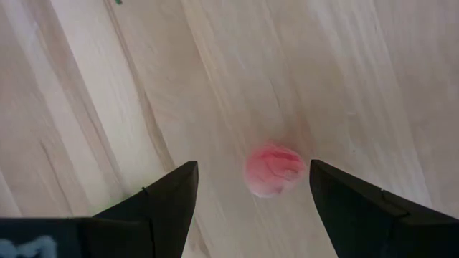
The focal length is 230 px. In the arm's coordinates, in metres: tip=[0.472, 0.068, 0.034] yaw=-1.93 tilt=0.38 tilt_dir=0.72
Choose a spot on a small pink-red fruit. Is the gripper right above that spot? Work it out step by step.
Small pink-red fruit: pixel (275, 170)
Spot straight below the gripper: (256, 163)
Gap right in the image ≈ 0.009 m
Gap up in the image ≈ -0.002 m
Image right, in the arm's axes = (cos(yaw), sin(yaw)) = (cos(-1.93), sin(-1.93)) = (-0.352, -0.936)
Image up, in the arm's axes = (-sin(yaw), cos(yaw)) = (0.936, -0.352)
Move = gap right × image right + gap up × image up = 0.009 × (-0.352, -0.936) + (-0.002) × (0.936, -0.352) = (-0.005, -0.008) m
New position = tip + move = (0.472, 0.068) + (-0.005, -0.008) = (0.467, 0.060) m
Length of the move = √((-0.005)² + (-0.008)²) = 0.009 m
Lined up (within 0.02 m)? 0.009 < 0.02, so yes
